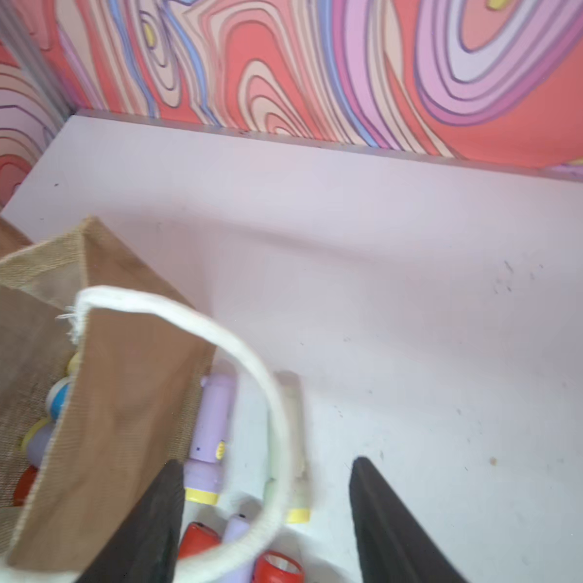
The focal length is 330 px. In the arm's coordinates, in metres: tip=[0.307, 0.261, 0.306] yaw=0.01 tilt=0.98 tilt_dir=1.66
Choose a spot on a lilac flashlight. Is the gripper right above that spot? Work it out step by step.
Lilac flashlight: at (208, 448)
Spot straight below the gripper: (299, 484)
Offset right in the picture ~ -0.093 m
Offset up in the picture ~ 0.030 m
Picture right, in the arm's axes = (cos(yaw), sin(yaw)) = (cos(0.01), sin(0.01)) = (1.000, 0.010)
Picture up, in the arm's axes = (-sin(yaw), cos(yaw)) = (-0.010, 1.000)
Move = offset right * picture right + offset up * picture up = -0.093 * (1.000, 0.010) + 0.030 * (-0.010, 1.000) = (-0.093, 0.029) m
Goal = tip + move = (0.307, 0.261) + (-0.093, 0.029) = (0.214, 0.290) m
Length of the move = sqrt((-0.093)**2 + 0.029**2) = 0.097 m
Lined up (within 0.02 m)? 0.097 >= 0.02, so no
